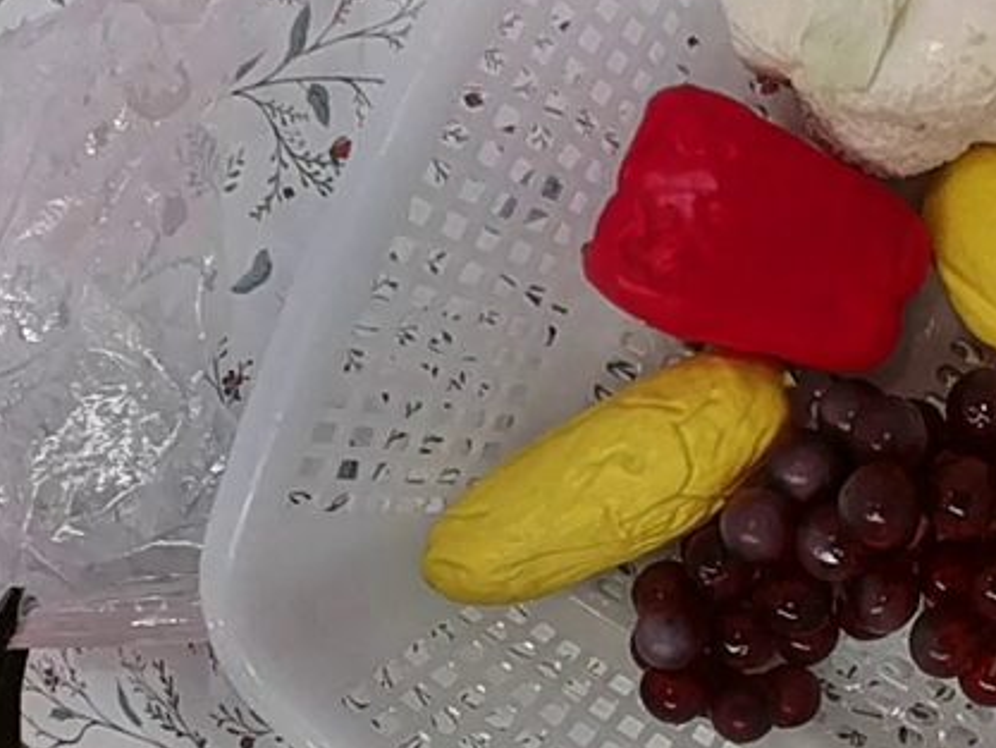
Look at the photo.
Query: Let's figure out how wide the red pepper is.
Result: The span of the red pepper from edge to edge is 5.4 cm.
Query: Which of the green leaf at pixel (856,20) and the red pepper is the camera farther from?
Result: Of the green leaf at pixel (856,20) and the red pepper, the more remote from the camera is the red pepper.
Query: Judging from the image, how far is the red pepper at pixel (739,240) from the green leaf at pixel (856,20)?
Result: The segment joining the red pepper at pixel (739,240) and the green leaf at pixel (856,20) has a length of 5.9 cm.
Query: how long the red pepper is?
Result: The real-world length of the red pepper comes to approximately 7.8 cm.
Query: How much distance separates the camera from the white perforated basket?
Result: The white perforated basket appears at a camera distance of 22.8 cm.
